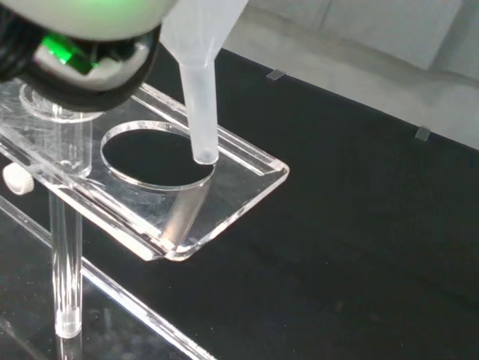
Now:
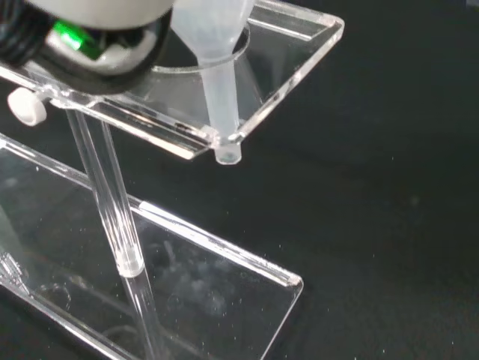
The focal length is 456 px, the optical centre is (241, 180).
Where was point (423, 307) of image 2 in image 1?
out of view
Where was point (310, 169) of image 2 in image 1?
[254, 262]
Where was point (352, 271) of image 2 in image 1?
out of view
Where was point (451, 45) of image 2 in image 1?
[398, 173]
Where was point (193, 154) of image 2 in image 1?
[150, 257]
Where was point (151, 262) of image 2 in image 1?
[88, 326]
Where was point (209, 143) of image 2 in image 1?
[165, 253]
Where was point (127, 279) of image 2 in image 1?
[62, 339]
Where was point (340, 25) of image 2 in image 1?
[286, 171]
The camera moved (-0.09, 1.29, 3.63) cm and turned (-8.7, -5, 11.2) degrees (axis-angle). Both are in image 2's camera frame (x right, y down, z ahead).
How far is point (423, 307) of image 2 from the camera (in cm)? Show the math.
Match in image 1: out of view, so can't triangulate
Depth by eye ≈ 28.2 cm
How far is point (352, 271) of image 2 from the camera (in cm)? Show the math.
Match in image 1: out of view, so can't triangulate
Depth by eye ≈ 30.0 cm
